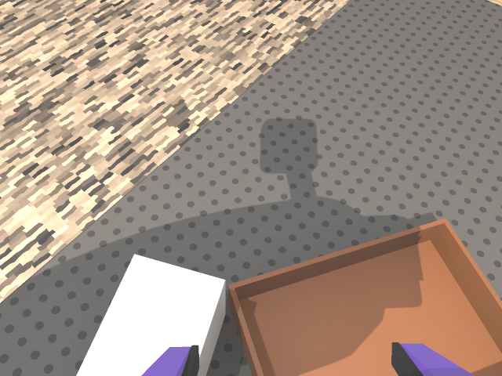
[INFO] the tray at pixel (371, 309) depth (from camera): 10 inches
[INFO] the block depth along approach from the jaw tips: 3 inches
[INFO] the tray sideways correction: 2 inches right
